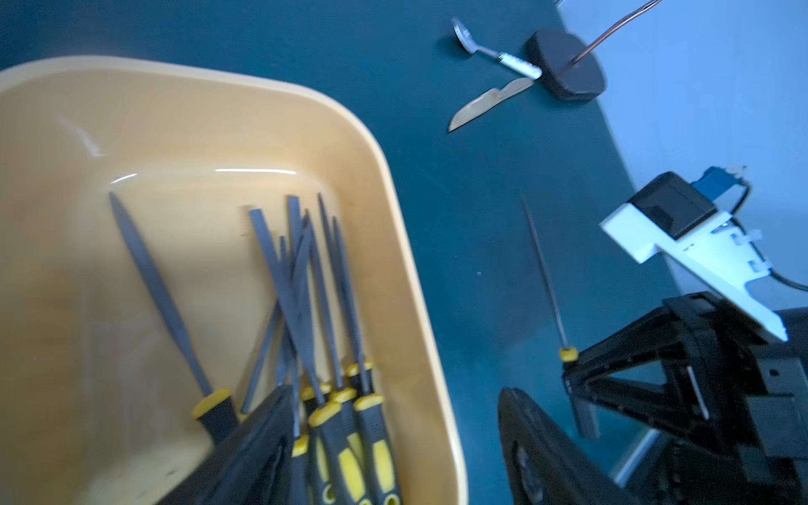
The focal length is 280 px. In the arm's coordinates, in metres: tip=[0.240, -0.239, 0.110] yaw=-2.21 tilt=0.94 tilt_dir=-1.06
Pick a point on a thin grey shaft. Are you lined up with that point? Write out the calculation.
Thin grey shaft: pixel (545, 275)
Where the gripper would land if lowered straight down: (326, 386)
Gap right in the image ≈ 0.239 m
Gap up in the image ≈ 0.096 m
Image right, in the arm's axes = (cos(yaw), sin(yaw)) = (cos(-2.21), sin(-2.21)) = (-0.597, -0.803)
Image up, in the arm's axes = (-sin(yaw), cos(yaw)) = (0.803, -0.597)
Move = gap right × image right + gap up × image up = 0.239 × (-0.597, -0.803) + 0.096 × (0.803, -0.597) = (-0.066, -0.249) m
Target = tip + move = (0.240, -0.239) + (-0.066, -0.249) = (0.174, -0.488) m
Length of the move = √((-0.066)² + (-0.249)²) = 0.258 m
Lined up (within 0.02 m)? 0.258 ≥ 0.02, so no
